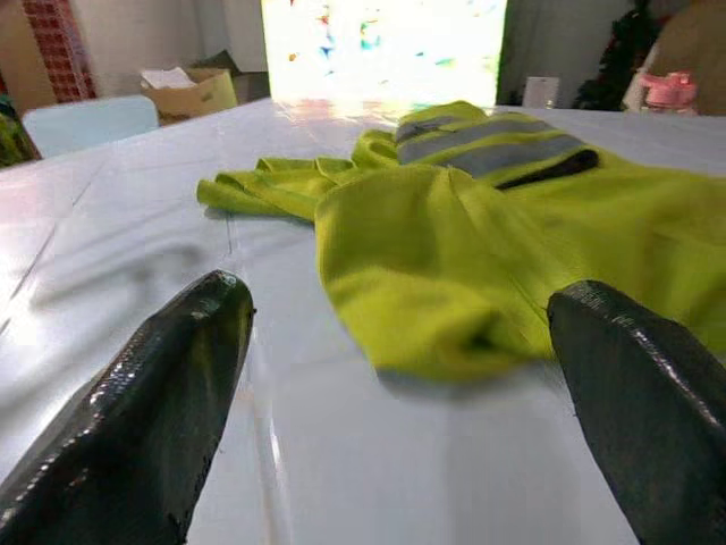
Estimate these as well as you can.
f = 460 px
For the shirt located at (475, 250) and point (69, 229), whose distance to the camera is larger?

Point (69, 229).

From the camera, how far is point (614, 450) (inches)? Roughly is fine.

About 3 inches.

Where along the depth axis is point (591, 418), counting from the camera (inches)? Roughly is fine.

About 3 inches.

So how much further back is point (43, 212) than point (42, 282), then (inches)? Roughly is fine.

About 3 inches.

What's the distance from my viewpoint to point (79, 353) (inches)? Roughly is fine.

About 7 inches.

